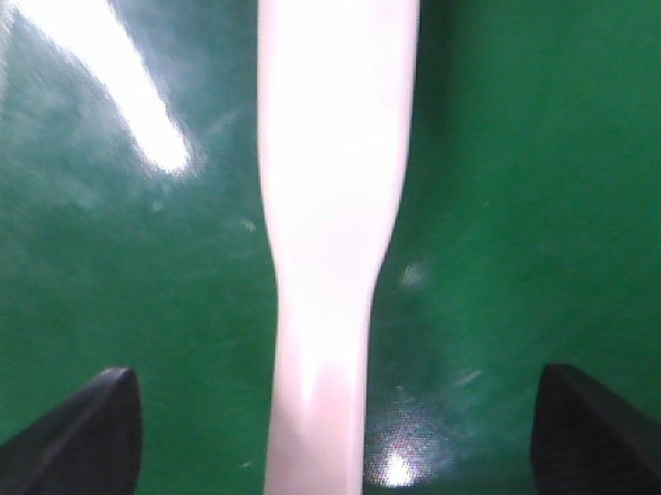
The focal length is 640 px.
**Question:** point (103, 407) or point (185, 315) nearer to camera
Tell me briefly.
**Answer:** Point (103, 407), by the look of it.

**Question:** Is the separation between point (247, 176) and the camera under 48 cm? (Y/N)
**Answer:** Y

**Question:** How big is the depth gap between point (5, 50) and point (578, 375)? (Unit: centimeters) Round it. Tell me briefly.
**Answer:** By about 10 cm.

